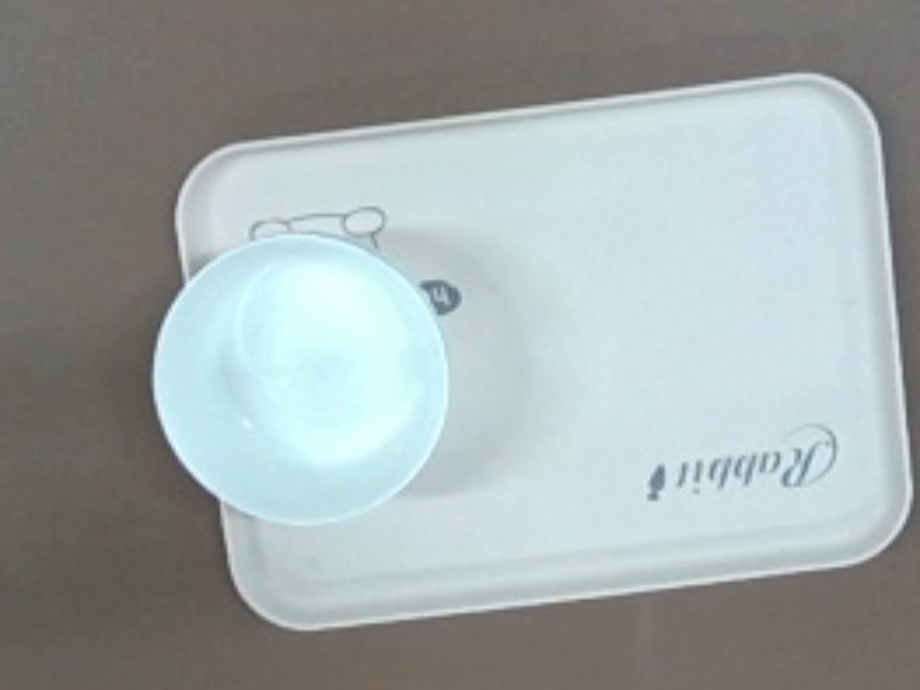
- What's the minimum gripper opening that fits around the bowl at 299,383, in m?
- roughly 0.120 meters
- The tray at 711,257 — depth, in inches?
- roughly 23.4 inches
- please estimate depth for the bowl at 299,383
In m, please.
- roughly 0.585 meters
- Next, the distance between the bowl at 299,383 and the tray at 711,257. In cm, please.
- roughly 18.7 centimeters
